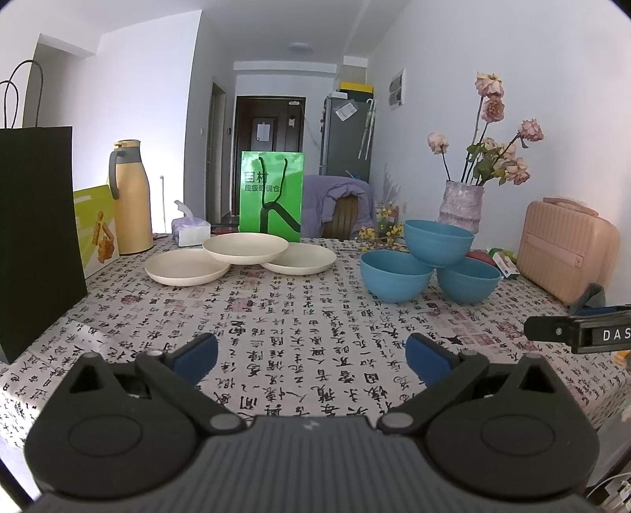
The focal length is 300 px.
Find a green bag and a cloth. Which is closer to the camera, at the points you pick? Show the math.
Green bag: pixel (270, 202), depth ≈ 84.1 cm
Cloth: pixel (320, 191), depth ≈ 156.4 cm
Compare the depths: 84.1 < 156.4
Closer: green bag
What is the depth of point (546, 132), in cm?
76.4
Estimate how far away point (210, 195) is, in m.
4.265
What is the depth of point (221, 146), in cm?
438.8
